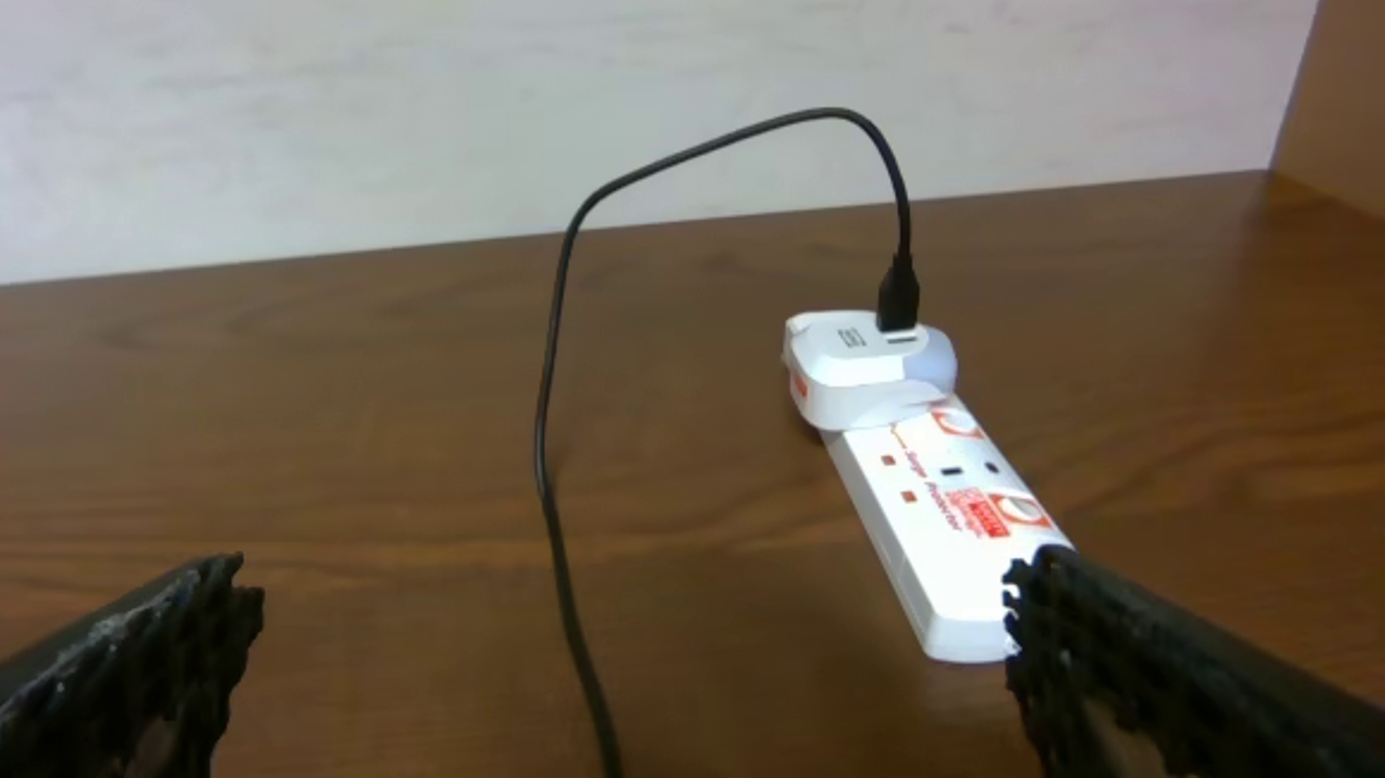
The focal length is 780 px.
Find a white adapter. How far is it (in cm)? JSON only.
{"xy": [951, 514], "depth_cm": 28.6}
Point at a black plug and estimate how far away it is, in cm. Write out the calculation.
Location: (899, 285)
Opposite edges: (897, 251), (897, 330)
Apparent size = 330 - 251 = 79 px
Physical size ≈ 3.4 cm
Depth = focal length * physical size / apparent size = 780 * 3.4 / 79 = 33.6 cm
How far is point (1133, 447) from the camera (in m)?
0.350
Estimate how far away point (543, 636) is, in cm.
29.1
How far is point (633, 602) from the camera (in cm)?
29.9
